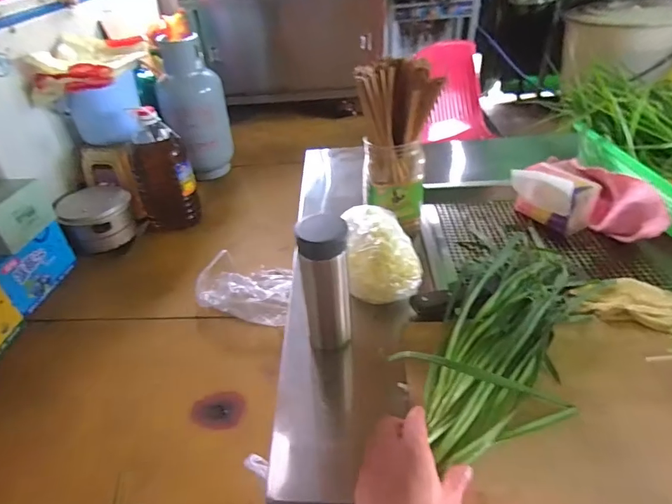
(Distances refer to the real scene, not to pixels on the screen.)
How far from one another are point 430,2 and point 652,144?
6.392 feet

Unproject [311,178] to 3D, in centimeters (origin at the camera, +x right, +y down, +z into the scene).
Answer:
(-6.0, -17.0, 98.0)

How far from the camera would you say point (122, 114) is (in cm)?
165.9

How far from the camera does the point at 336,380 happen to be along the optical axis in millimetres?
621

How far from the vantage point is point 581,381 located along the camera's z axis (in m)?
0.513

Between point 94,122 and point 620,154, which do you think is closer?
point 620,154

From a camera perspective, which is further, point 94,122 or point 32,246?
point 94,122

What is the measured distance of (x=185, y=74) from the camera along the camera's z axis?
76.55 inches

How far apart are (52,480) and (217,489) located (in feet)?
1.490

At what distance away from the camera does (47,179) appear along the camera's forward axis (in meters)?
1.617

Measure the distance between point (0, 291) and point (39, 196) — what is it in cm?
38.0

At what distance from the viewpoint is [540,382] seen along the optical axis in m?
0.512

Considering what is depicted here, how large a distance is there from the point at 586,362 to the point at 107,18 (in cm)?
250.7

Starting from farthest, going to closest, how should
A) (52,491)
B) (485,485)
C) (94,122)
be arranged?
(94,122) → (52,491) → (485,485)

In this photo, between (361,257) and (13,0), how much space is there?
1839 mm

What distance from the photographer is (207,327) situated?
4.570ft

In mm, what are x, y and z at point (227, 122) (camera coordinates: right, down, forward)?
(-564, -664, 2150)

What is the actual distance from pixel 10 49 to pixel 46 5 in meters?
0.349

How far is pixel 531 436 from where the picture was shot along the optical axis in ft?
1.518

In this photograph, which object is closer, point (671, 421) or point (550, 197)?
point (671, 421)

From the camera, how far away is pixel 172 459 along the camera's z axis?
120.3cm

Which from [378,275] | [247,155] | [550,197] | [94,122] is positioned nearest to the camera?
[378,275]

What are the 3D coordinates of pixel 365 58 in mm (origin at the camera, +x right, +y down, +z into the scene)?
(173, -1179, 2629)
